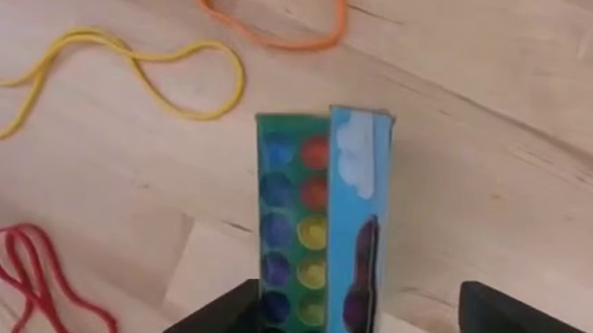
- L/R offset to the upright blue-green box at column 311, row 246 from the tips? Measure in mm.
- left: 14 mm
